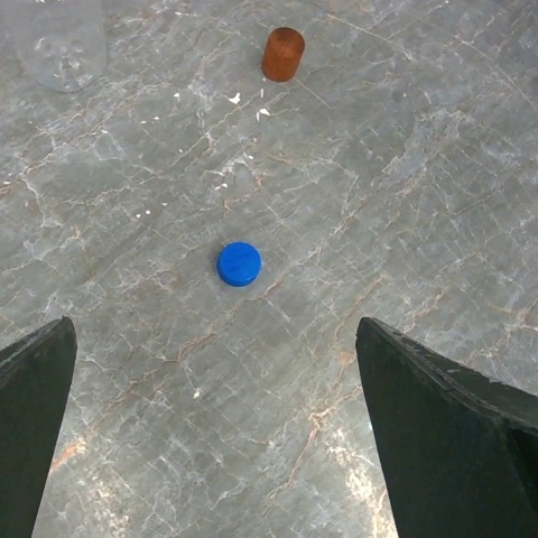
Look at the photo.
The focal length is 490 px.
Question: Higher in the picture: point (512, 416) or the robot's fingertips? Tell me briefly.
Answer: In the picture, the robot's fingertips appear higher than point (512, 416).

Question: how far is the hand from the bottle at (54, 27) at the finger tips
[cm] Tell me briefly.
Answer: Close to 33.2 centimetres.

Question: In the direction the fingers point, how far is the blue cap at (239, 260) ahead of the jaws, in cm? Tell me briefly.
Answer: Roughly 13.7 centimetres ahead of the tips.

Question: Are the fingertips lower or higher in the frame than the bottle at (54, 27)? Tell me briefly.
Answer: The fingertips are lower in the frame.

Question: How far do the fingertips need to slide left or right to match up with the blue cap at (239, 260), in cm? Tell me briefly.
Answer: Should be 1.5 centimetres right.

